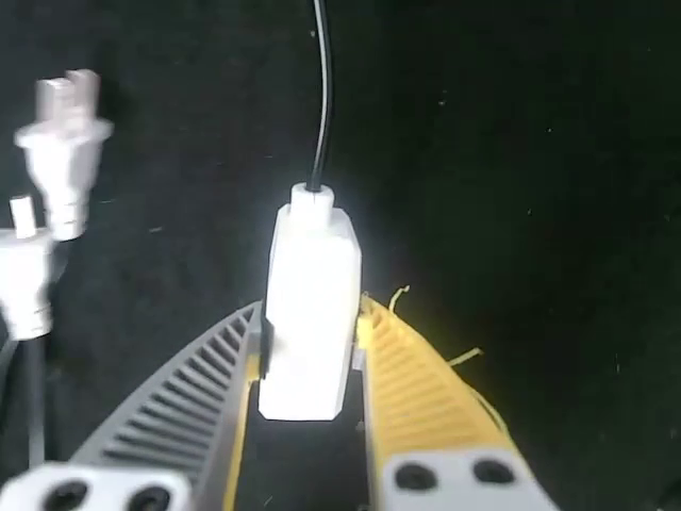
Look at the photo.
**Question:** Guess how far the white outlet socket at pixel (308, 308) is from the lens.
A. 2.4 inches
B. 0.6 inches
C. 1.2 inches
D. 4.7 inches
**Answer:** D

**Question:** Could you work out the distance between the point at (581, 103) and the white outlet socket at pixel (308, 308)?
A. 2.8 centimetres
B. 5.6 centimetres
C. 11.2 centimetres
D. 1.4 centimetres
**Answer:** C

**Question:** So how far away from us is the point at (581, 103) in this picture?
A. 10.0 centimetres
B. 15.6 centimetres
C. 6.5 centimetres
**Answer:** B

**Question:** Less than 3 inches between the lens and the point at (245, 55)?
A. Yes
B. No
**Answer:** B

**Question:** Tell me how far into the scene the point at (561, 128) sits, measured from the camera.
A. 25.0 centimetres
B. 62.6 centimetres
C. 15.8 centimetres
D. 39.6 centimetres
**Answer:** C

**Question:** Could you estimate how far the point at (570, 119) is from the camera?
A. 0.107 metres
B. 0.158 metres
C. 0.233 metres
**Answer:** B

